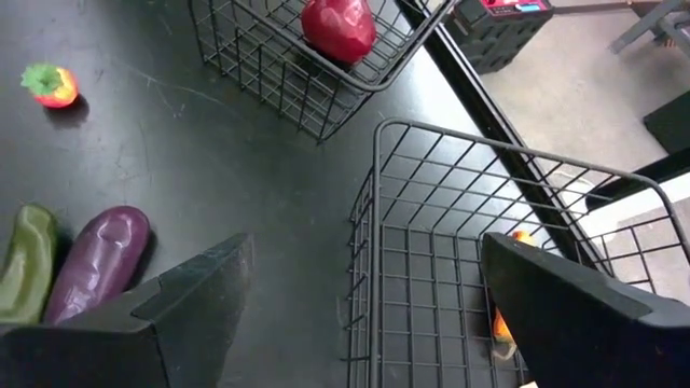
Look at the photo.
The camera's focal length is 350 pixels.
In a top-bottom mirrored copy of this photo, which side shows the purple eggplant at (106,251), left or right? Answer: Left.
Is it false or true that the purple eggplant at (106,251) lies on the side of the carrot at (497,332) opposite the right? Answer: True.
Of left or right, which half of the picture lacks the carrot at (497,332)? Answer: Left.
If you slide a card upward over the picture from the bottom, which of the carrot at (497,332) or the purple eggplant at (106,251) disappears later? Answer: The purple eggplant.
